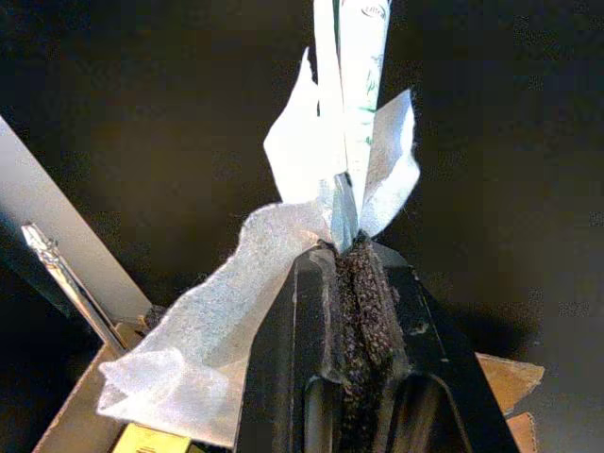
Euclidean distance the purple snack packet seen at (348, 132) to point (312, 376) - No purple snack packet in this image.
